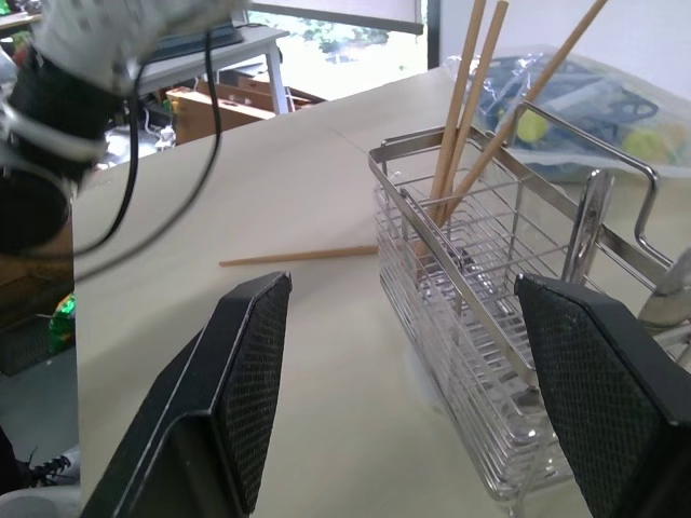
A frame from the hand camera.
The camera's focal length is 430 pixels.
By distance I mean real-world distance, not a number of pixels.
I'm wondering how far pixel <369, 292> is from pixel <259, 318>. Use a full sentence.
Pixel <369, 292> lies at a distance from pixel <259, 318> of about 317 mm.

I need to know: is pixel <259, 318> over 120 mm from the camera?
No

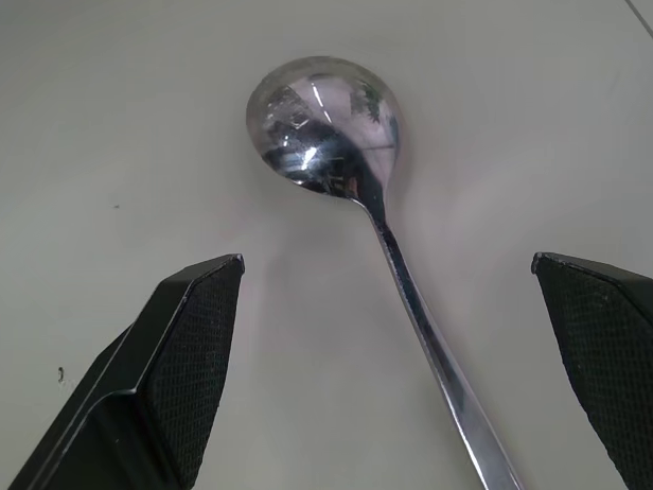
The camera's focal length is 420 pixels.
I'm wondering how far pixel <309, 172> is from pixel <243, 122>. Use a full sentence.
Pixel <309, 172> lies at a distance from pixel <243, 122> of about 28 mm.

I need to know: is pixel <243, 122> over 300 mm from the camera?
No

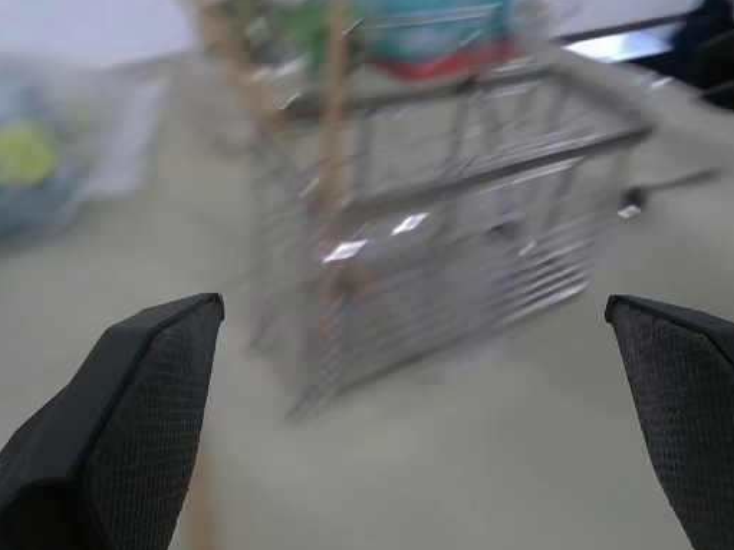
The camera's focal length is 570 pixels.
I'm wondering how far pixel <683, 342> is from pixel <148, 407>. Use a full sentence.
Pixel <683, 342> lies at a distance from pixel <148, 407> of about 72 mm.

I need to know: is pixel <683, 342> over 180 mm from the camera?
No

